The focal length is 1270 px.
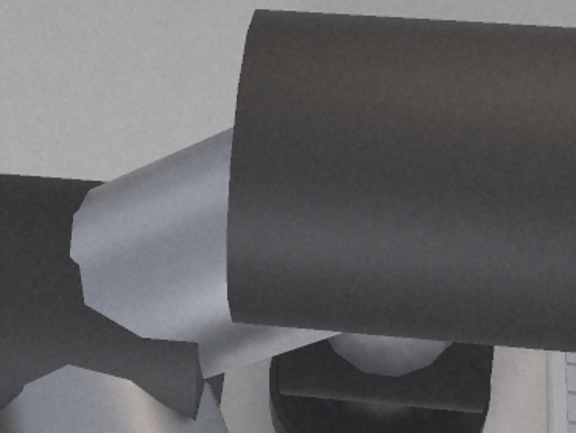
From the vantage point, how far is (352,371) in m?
0.637

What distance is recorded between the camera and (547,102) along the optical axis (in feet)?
1.126

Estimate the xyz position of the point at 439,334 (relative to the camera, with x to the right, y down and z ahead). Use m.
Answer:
(0.044, 0.034, 0.372)

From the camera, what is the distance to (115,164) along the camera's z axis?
865 millimetres

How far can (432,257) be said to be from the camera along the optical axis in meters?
0.345

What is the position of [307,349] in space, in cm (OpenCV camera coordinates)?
(1.0, 6.6, 63.2)

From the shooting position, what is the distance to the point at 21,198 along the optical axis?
1.372ft

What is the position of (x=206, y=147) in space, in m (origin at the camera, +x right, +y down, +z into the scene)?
(-0.026, -0.022, 0.398)

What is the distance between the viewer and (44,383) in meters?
0.399

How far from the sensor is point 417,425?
71.0 cm

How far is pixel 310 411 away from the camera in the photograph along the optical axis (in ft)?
2.347

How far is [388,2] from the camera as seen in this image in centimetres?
95.4
